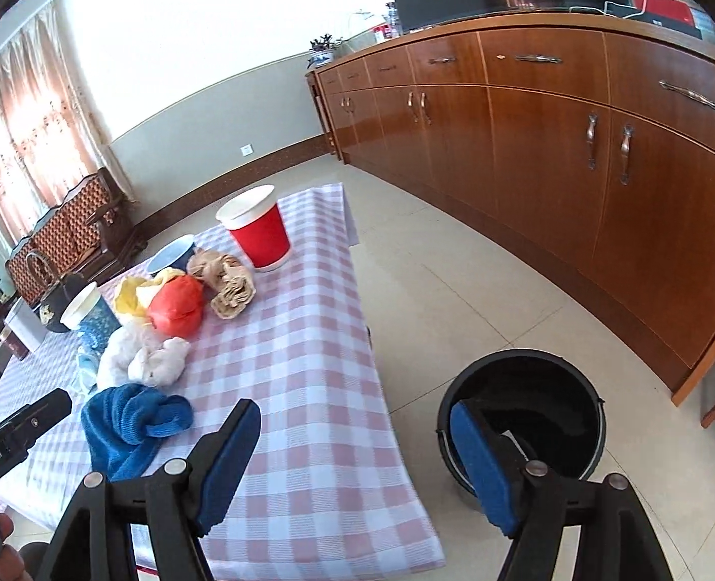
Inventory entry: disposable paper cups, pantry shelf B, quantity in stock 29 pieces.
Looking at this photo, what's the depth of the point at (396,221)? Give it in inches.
52.7 inches
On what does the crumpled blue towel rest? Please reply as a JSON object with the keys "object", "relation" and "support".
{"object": "blue towel", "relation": "on", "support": "checkered tablecloth"}
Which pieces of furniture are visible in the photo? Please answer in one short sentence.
A covered table, a wooden cabinet and a wooden sofa are visible.
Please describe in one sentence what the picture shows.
The picture shows a room in which cups and crumpled cloths lie on a covered table, with a black bucket on the tiled floor and a long wooden cabinet along the wall, while dark gripper fingers appear at the lower edge.
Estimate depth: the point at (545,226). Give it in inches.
30.1 inches
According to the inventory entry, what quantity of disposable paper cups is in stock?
29 pieces
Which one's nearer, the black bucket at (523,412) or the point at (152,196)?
The black bucket at (523,412)
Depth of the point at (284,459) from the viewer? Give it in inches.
6.5 inches
